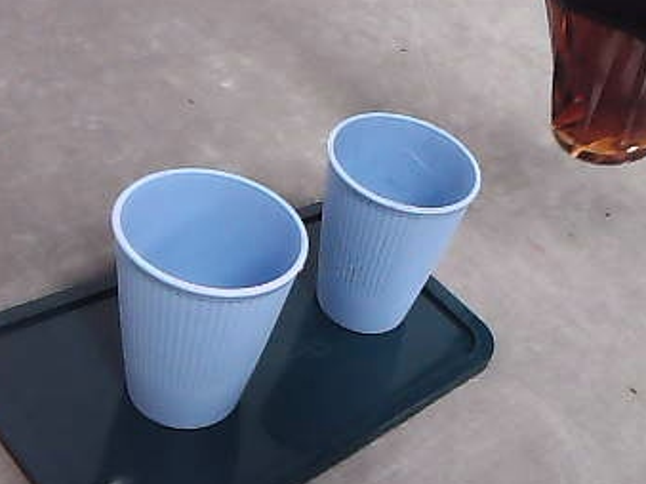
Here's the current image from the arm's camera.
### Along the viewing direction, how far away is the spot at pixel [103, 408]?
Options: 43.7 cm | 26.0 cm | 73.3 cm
43.7 cm

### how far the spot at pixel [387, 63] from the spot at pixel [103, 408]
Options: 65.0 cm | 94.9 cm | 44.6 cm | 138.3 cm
44.6 cm

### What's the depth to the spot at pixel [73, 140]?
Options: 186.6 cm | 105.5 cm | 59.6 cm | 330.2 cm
59.6 cm

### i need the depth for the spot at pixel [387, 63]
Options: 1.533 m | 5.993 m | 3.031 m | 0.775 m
0.775 m

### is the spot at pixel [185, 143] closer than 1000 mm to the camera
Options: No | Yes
Yes

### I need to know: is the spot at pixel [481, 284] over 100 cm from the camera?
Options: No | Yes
No

